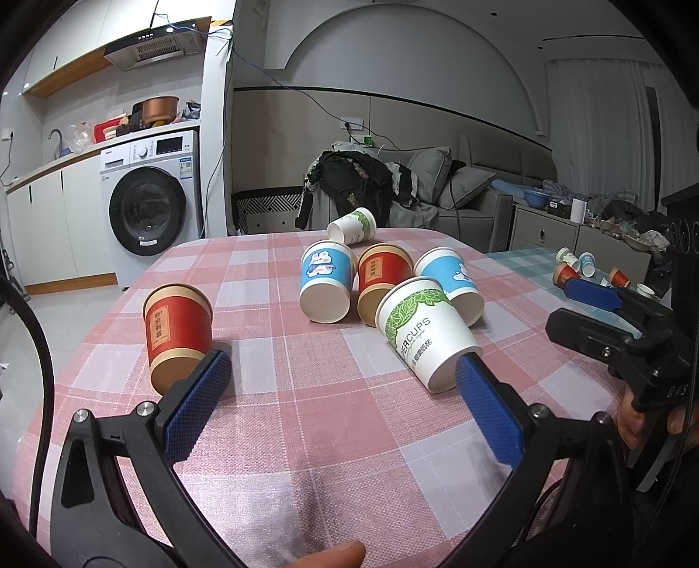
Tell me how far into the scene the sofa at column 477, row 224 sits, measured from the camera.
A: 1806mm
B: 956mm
A

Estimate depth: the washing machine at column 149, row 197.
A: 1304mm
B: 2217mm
A

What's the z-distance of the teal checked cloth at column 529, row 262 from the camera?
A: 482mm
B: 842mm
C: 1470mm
B

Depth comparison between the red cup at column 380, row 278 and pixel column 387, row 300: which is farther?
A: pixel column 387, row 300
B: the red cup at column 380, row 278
B

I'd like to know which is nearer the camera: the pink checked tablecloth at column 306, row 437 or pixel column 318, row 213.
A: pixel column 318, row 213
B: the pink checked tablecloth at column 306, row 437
B

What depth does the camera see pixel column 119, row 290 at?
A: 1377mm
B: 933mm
A

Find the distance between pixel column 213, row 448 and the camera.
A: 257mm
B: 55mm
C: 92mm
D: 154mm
D

